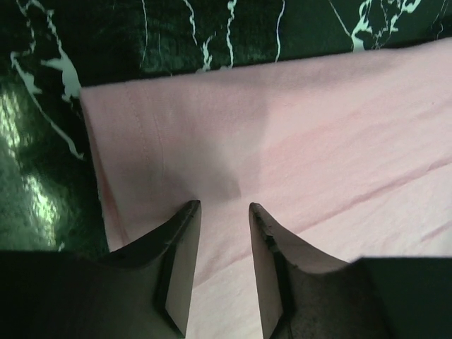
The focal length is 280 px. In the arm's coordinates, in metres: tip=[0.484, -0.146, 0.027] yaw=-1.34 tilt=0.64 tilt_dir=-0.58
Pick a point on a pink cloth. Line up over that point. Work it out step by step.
Pink cloth: pixel (336, 141)
Where the gripper would land: (215, 199)
Error right in the picture ≈ 0.088 m
Error up in the picture ≈ 0.022 m
Picture right, in the arm's axes = (cos(yaw), sin(yaw)) = (cos(-1.34), sin(-1.34)) = (0.229, -0.973)
Picture up, in the arm's axes = (-sin(yaw), cos(yaw)) = (0.973, 0.229)
Move = error right × picture right + error up × picture up = 0.088 × (0.229, -0.973) + 0.022 × (0.973, 0.229) = (0.042, -0.081) m
New position = tip + move = (0.484, -0.146) + (0.042, -0.081) = (0.526, -0.227) m
Length of the move = √(0.042² + (-0.081)²) = 0.091 m
Lined up before the move (within 0.02 m)? 0.091 ≥ 0.02, so no
